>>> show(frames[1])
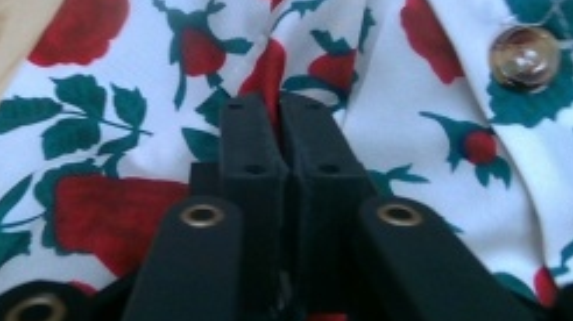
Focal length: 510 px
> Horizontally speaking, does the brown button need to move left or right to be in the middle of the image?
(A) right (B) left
B
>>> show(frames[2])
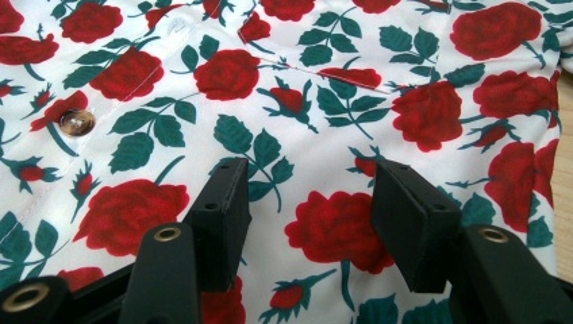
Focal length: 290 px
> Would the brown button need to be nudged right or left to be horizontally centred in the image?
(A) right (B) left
A
